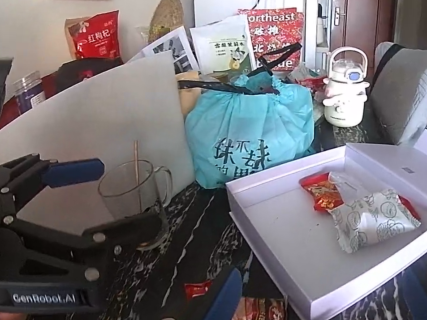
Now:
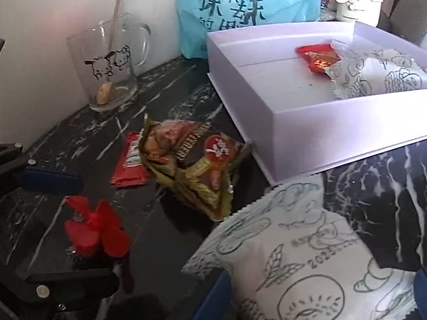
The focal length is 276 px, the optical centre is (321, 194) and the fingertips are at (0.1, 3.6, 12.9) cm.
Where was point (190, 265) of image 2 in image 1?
out of view
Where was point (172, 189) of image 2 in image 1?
out of view
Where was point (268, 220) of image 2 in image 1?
out of view
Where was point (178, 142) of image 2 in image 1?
out of view
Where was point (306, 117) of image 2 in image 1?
[331, 297]
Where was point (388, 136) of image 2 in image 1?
[382, 278]
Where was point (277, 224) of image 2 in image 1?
out of view
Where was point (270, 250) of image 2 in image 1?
out of view
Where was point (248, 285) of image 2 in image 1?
out of view
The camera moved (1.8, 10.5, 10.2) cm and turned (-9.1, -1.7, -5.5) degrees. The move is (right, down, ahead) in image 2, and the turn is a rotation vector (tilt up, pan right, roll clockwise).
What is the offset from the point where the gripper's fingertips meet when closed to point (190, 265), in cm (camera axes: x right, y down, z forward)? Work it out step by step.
In image 1: out of view, so can't triangulate
Depth ~ 13.8 cm
Right of the camera ~ -7.3 cm
Down from the camera ~ 4.0 cm
From the fingertips = (right, down, depth) - fingertips = (-7.3, 4.0, 13.8) - (0.1, 3.6, 12.9) = (-7.4, 0.4, 0.9) cm
Between the fingers? no
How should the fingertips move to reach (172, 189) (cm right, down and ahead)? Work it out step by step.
In image 1: out of view, so can't triangulate
Depth ~ 15.5 cm
Right of the camera ~ -9.3 cm
Down from the camera ~ -0.3 cm
From the fingertips = (right, down, depth) - fingertips = (-9.3, -0.3, 15.5) - (0.1, 3.6, 12.9) = (-9.4, -3.9, 2.6) cm
Between the fingers? no
